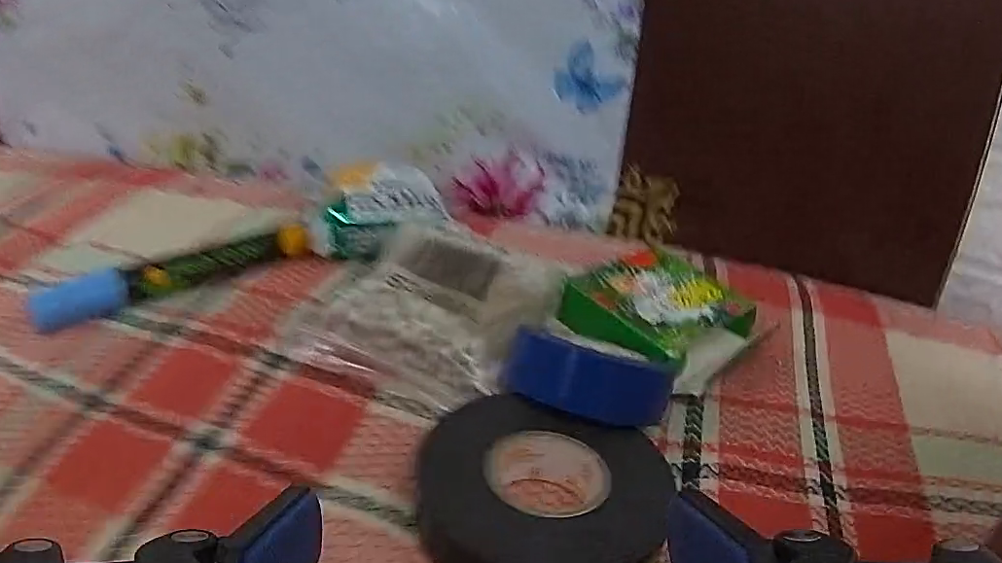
**Considering only width, is the blue tape roll at x=582, y=375 narrow enough to pass between fingers opened to 5cm? Write 1 for yes and 0 for no.**
1

**How does the black tape roll at x=545, y=533 compare with the green packet in distance from the camera? Answer closer or farther.**
Closer.

**Toward the black tape roll at x=545, y=533, does the blue tape roll at x=582, y=375 need to move up or down in the image?**
Down.

**On screen, must the green packet move down or up to reach the black tape roll at x=545, y=533?**
Down.

